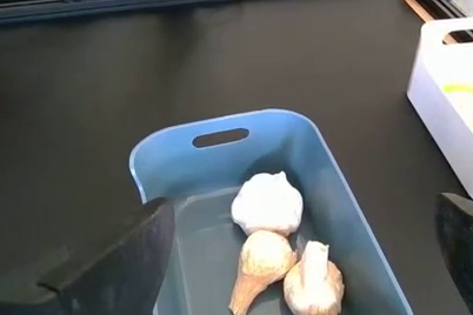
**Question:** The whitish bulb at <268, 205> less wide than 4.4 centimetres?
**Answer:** No

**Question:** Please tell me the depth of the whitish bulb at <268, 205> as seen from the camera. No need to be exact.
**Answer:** The whitish bulb at <268, 205> sits about 30 centimetres away.

